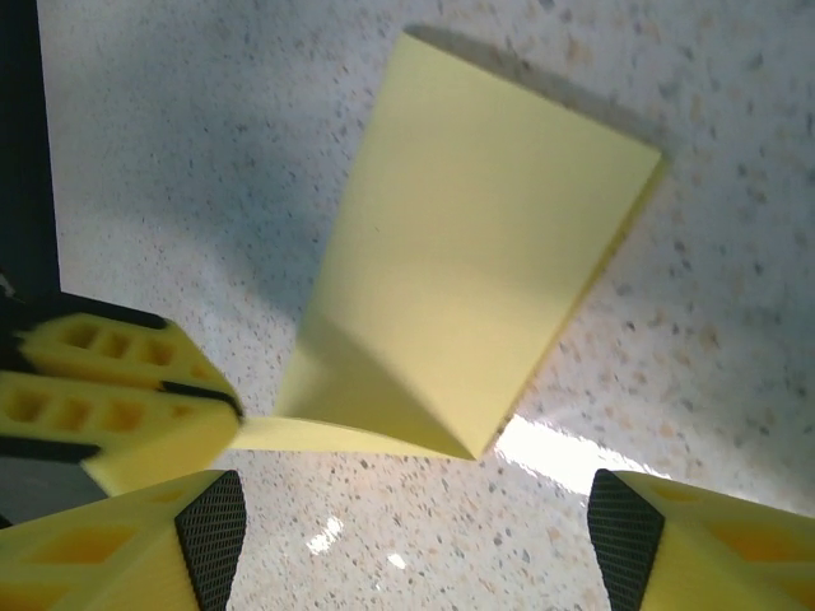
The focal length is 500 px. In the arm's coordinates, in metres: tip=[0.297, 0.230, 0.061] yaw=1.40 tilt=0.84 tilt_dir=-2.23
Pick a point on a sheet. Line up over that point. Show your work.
Sheet: pixel (471, 255)
Spot straight below the gripper: (560, 425)
Gap right in the image ≈ -0.028 m
Gap up in the image ≈ 0.045 m
Image right, in the arm's axes = (cos(yaw), sin(yaw)) = (cos(1.40), sin(1.40)) = (0.170, 0.985)
Image up, in the arm's axes = (-sin(yaw), cos(yaw)) = (-0.985, 0.170)
Move = gap right · image right + gap up · image up = -0.028 · (0.170, 0.985) + 0.045 · (-0.985, 0.170) = (-0.049, -0.020) m
Target = tip + move = (0.297, 0.230) + (-0.049, -0.020) = (0.248, 0.210) m
Length of the move = √((-0.049)² + (-0.020)²) = 0.053 m
Already lined up (within 0.02 m)? 0.053 ≥ 0.02, so no
